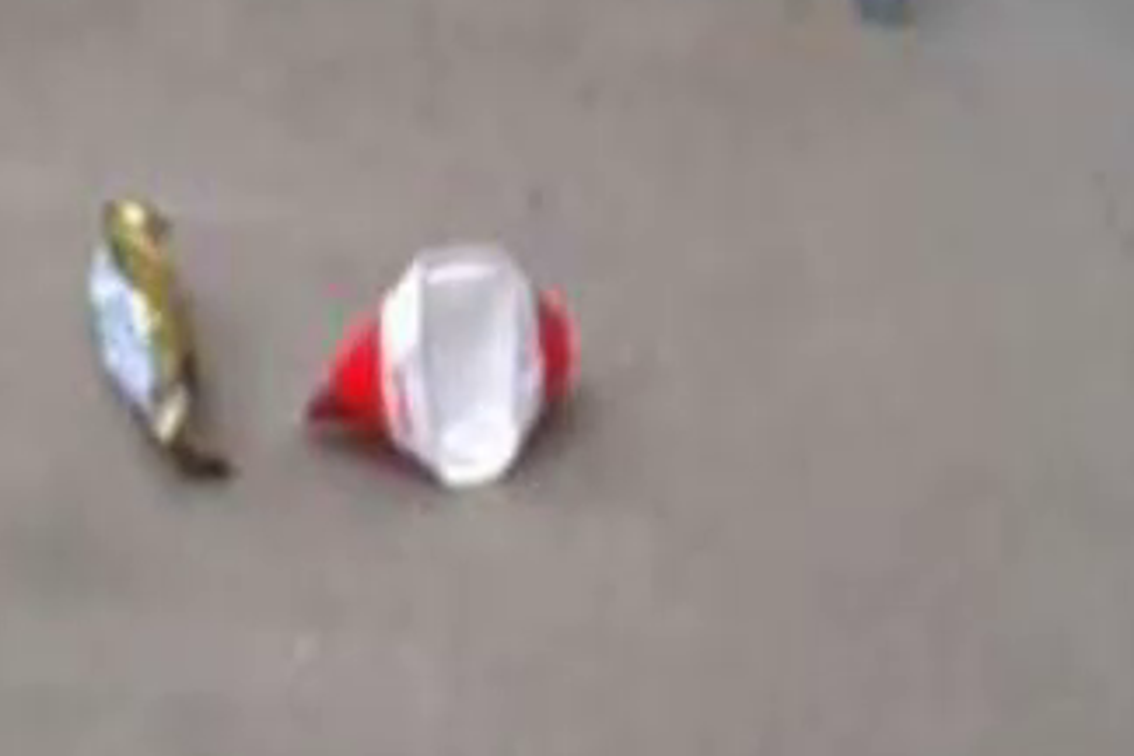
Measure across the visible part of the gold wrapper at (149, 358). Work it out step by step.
Physical size ≈ 15.8 cm
Edge pixels: (115, 200), (173, 464)
Size in pixels = √((173 - 115)² + (464 - 200)²) = 270 px
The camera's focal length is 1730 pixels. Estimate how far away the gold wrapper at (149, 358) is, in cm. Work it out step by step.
Depth = focal length · physical size / size in pixels = 1730 · 15.8 / 270 = 101.2 cm
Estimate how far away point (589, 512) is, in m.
0.914
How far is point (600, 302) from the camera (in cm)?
107.4
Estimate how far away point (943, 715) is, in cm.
80.1
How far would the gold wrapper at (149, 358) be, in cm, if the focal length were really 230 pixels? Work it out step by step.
Depth = focal length · physical size / size in pixels = 230 · 15.8 / 270 = 13.5 cm
